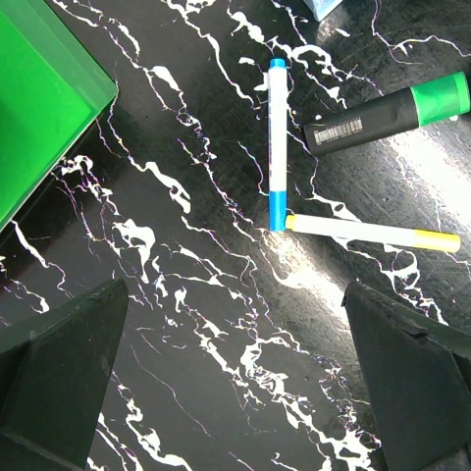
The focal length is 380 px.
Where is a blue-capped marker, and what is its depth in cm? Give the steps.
Location: (278, 76)
Opposite edges: (278, 58), (278, 230)
Span in the image = 230 - 58 = 172 px
Real span ≈ 12.2 cm
Depth = focal length * real span / span in the image = 380 * 12.2 / 172 = 27.0 cm
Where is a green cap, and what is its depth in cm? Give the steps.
Location: (442, 98)
Opposite edges: (436, 79), (447, 117)
Span in the image = sqrt((447 - 436)^2 + (117 - 79)^2) = 40 px
Real span ≈ 2.5 cm
Depth = focal length * real span / span in the image = 380 * 2.5 / 40 = 23.8 cm
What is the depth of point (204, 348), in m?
0.333
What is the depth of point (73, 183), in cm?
32.9
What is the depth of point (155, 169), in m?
0.310
